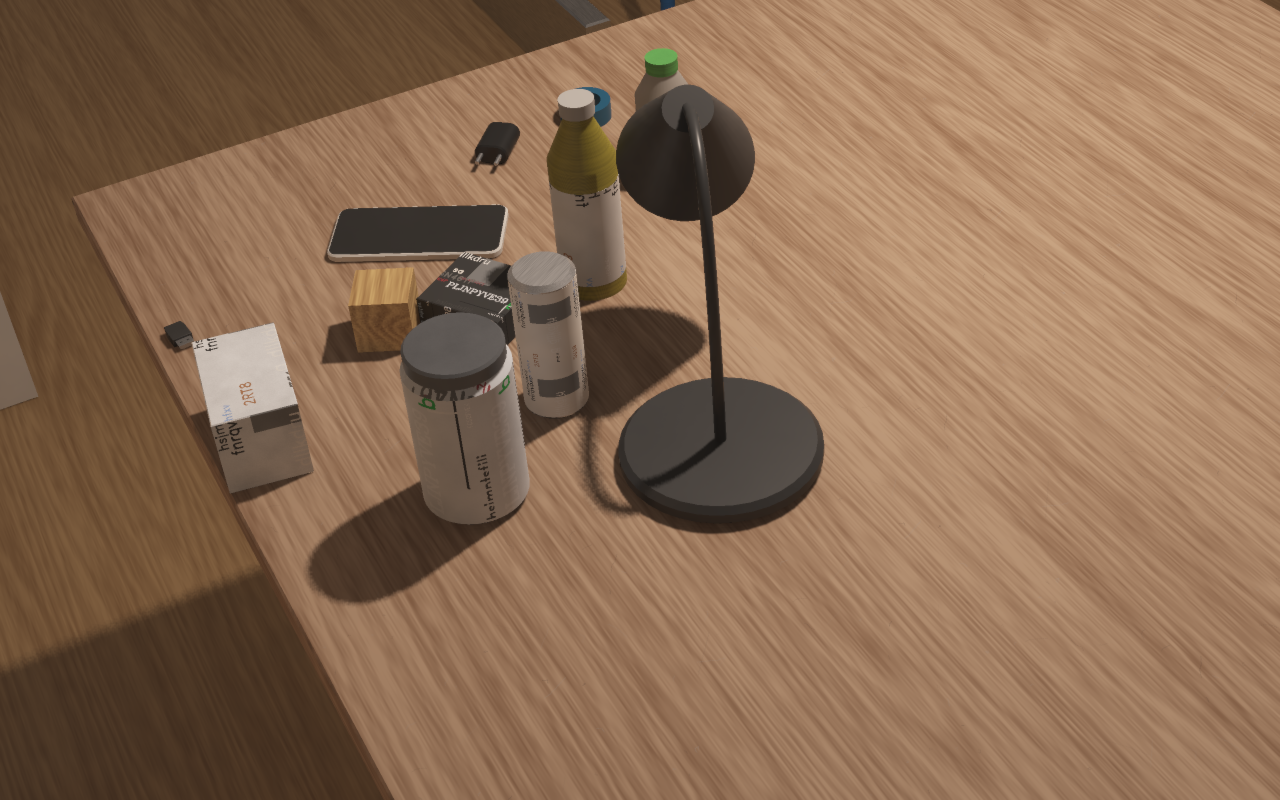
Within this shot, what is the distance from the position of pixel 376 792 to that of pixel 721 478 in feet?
3.554

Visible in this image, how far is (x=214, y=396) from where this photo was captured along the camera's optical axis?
1.406 m

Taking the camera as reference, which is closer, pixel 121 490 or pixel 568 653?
pixel 568 653

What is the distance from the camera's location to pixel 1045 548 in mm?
1324

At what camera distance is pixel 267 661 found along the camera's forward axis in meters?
2.468

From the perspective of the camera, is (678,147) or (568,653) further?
(678,147)

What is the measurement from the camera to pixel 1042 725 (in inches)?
47.30

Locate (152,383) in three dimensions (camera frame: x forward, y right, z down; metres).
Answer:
(2.946, -0.791, -0.027)

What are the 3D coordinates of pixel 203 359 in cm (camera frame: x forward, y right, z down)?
(144.2, -34.7, -3.2)

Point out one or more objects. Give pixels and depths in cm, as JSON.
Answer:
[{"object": "plug", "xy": [497, 143], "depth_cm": 175.4}, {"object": "phone", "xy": [418, 233], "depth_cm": 166.8}]

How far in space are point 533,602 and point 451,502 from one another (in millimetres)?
106

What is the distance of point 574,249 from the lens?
61.19 inches

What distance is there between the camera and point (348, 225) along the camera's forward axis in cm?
168.5

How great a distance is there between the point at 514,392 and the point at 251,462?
23.1cm

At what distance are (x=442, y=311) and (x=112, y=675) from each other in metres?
1.163

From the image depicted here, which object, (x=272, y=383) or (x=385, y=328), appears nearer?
(x=272, y=383)

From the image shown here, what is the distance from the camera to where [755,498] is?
1.358 m

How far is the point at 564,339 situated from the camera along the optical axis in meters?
1.417
